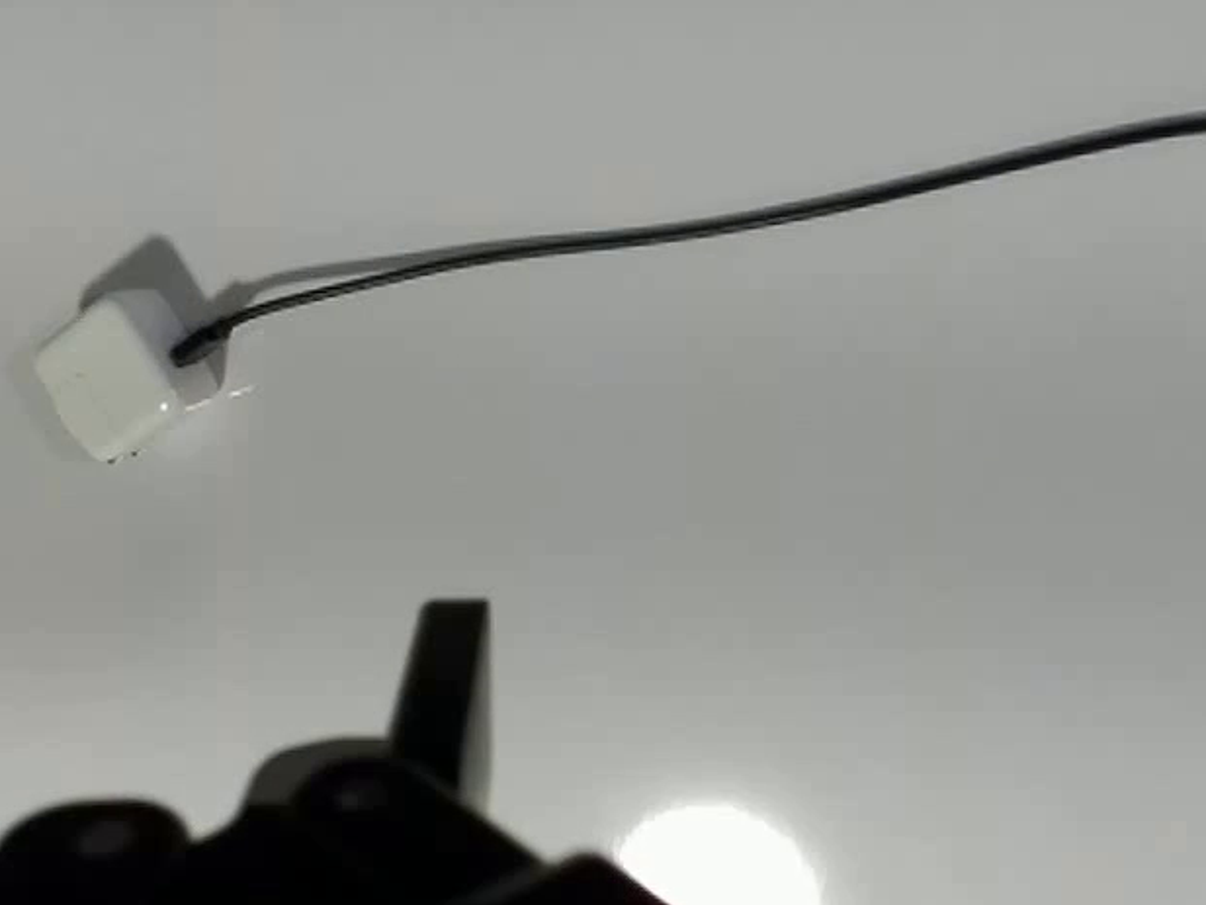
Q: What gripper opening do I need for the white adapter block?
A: 5.0 cm
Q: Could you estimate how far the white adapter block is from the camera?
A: 46.9 cm
